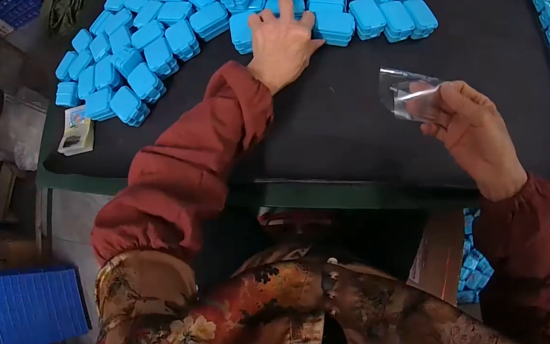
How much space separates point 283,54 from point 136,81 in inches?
9.36

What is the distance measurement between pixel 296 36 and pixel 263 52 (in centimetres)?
4.6

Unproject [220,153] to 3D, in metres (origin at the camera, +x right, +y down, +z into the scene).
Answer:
(-0.057, -0.019, 0.305)

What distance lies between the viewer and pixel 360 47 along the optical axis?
0.409 metres

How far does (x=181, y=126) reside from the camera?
29.9 centimetres

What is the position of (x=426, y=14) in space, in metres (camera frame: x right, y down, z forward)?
(0.229, -0.244, 0.363)

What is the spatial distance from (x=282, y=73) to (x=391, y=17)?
0.657 ft

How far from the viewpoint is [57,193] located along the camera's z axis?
1.319 m

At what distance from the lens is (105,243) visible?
0.229m

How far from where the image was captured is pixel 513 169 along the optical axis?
0.211 m

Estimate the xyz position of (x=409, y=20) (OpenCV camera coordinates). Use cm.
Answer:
(19.6, -22.6, 36.2)

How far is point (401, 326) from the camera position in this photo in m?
0.230

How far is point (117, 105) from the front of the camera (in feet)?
1.340

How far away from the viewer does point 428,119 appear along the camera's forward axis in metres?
0.288

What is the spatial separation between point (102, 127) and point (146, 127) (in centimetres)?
9.3

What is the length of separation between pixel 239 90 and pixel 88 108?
0.312 metres

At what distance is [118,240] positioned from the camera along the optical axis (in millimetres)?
228
